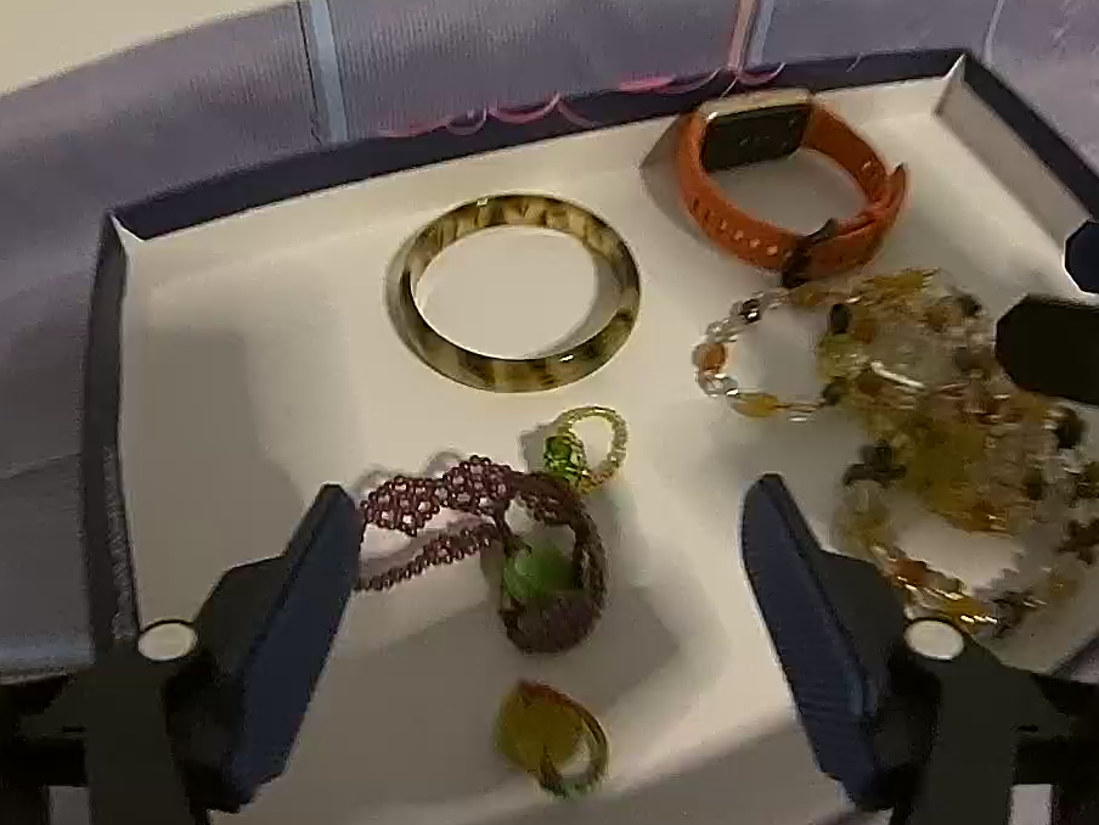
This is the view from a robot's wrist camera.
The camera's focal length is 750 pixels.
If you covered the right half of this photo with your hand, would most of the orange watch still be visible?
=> no
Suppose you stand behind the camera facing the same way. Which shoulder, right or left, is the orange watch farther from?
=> left
